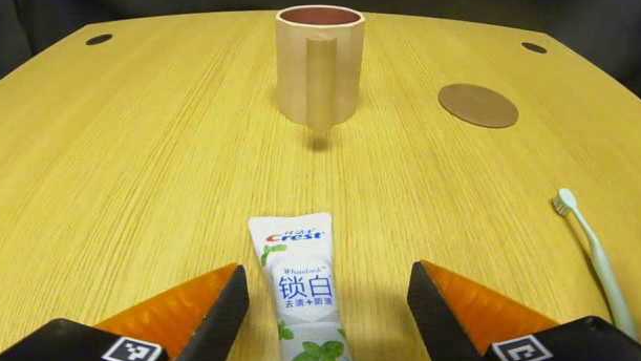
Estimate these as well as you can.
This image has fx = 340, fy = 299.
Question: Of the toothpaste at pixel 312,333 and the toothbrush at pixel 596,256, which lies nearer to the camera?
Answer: The toothpaste, I think.

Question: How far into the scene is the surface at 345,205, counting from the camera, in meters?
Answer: 0.230 meters from the camera.

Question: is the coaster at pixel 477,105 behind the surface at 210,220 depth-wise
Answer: Yep.

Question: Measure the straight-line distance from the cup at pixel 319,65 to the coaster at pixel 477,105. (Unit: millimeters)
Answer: 197 millimeters

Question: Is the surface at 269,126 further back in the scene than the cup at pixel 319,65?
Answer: Yep.

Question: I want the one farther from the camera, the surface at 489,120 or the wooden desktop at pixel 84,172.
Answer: the surface at 489,120

